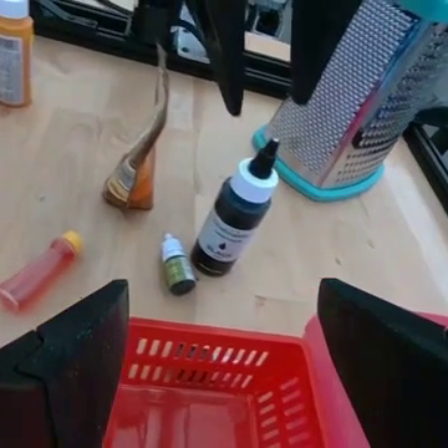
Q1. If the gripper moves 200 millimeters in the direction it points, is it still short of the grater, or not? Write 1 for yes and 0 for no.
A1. 1

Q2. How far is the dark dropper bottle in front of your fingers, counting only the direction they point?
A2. 152 millimeters

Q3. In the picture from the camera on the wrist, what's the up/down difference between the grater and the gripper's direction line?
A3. up: 7 millimeters

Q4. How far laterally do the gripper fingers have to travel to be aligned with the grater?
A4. right: 132 millimeters

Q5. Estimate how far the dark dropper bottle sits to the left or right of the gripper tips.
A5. right: 26 millimeters

